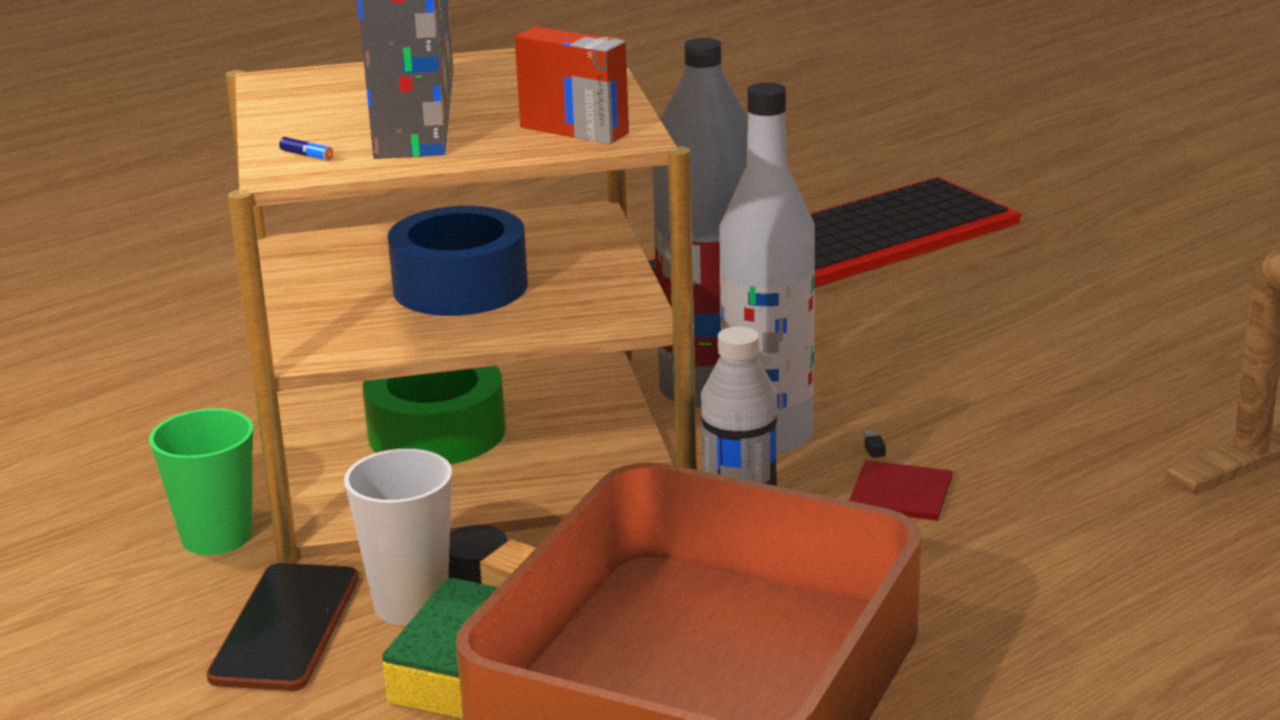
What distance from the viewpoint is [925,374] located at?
5.704ft

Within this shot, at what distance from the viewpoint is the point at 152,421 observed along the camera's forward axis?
1.71 m

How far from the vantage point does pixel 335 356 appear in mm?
1458

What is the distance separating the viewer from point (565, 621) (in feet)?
4.59

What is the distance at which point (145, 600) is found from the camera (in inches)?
57.24

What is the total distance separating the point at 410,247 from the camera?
4.970 ft

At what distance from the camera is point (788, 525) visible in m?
1.42

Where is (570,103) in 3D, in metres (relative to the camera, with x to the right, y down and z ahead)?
(-0.050, -0.186, 1.430)

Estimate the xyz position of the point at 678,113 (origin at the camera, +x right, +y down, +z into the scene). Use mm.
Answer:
(31, -200, 1601)

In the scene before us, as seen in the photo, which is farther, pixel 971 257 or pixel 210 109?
pixel 210 109

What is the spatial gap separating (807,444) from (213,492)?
48.5 cm

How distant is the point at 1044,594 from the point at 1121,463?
209mm

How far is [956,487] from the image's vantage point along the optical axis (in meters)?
1.56

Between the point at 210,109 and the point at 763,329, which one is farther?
the point at 210,109

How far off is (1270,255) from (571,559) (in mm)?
584

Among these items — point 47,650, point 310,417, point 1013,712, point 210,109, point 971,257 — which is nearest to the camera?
point 1013,712

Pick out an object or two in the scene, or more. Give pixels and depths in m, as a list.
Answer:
- bottle [739,412]: 1.452 m
- cup [402,527]: 1.367 m

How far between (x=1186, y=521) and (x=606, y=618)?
17.97 inches
